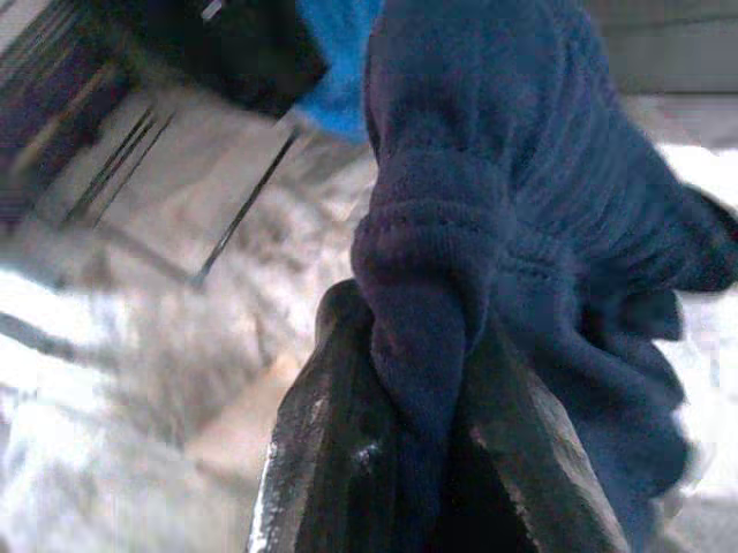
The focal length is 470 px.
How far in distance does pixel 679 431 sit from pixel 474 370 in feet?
0.354

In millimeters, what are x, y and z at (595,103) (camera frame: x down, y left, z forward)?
(-36, -47, 97)

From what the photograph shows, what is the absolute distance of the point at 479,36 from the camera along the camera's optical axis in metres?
0.072

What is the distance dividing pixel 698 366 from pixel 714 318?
0.090 meters

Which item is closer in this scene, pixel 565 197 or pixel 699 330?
pixel 565 197

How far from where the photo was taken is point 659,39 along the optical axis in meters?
0.851

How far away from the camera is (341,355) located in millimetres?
62

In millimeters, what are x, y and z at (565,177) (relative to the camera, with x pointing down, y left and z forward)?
(-21, -41, 98)

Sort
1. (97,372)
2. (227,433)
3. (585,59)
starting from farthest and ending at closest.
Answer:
1. (97,372)
2. (227,433)
3. (585,59)

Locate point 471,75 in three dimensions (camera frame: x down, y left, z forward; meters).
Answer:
(-0.031, -0.015, 0.071)

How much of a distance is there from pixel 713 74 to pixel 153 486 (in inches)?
54.41

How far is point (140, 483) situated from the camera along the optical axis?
993 millimetres

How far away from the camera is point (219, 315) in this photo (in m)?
1.139

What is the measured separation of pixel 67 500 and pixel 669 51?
155.4cm

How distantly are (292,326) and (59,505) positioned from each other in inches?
25.99

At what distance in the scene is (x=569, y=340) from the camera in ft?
0.350

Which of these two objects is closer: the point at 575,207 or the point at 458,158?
the point at 458,158

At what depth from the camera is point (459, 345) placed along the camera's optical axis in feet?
0.198

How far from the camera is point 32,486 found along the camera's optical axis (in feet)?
3.624

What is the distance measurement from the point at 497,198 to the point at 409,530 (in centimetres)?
4.6

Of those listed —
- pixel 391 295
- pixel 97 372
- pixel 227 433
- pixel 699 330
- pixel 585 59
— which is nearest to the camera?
pixel 391 295

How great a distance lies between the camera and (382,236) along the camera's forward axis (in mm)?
64
